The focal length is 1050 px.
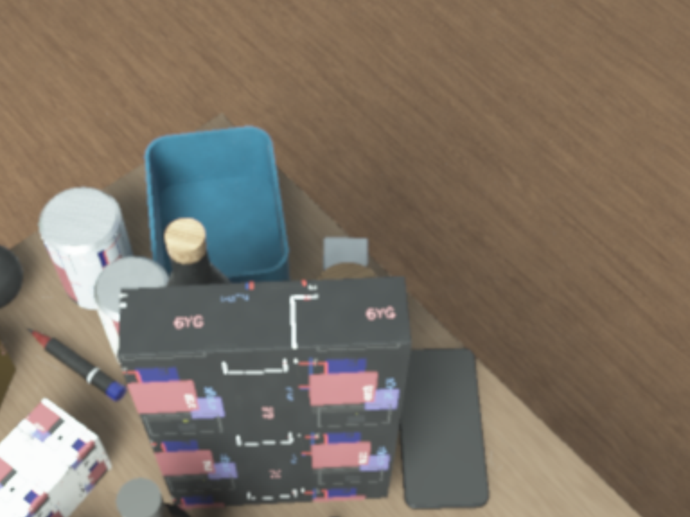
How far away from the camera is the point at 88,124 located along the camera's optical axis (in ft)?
7.386

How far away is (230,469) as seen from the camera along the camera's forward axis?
0.854 meters

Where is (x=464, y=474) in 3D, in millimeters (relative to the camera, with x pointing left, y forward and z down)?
(-108, 943, 196)

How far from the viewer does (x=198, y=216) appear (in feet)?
3.594

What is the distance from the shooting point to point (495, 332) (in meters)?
1.998

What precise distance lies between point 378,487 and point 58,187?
1437 mm

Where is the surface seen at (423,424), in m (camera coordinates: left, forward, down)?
(-0.072, 0.969, 0.154)

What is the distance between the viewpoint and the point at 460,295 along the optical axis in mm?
2041

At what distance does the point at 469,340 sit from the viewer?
198.9 centimetres

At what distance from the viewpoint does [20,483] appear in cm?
86.5

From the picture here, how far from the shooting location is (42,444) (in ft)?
2.900

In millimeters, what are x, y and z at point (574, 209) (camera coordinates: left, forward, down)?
(-467, 2154, -100)

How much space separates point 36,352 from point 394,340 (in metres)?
0.468

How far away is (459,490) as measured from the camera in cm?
93.5
